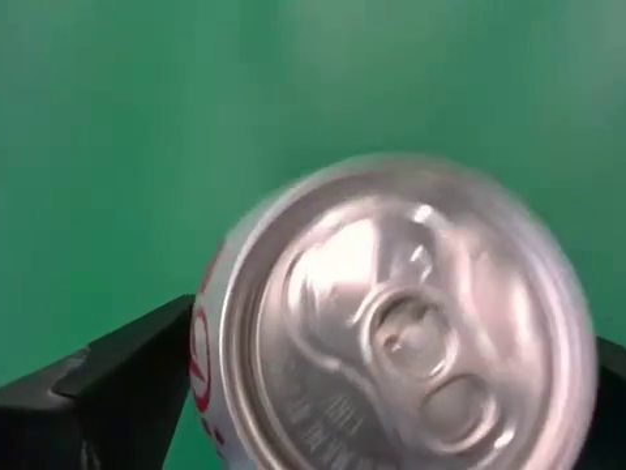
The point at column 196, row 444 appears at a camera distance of 15.5 cm.
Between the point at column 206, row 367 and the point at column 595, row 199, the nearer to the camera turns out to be the point at column 206, row 367.
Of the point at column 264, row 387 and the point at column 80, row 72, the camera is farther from the point at column 80, row 72.
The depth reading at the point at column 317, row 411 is 6.3 cm.
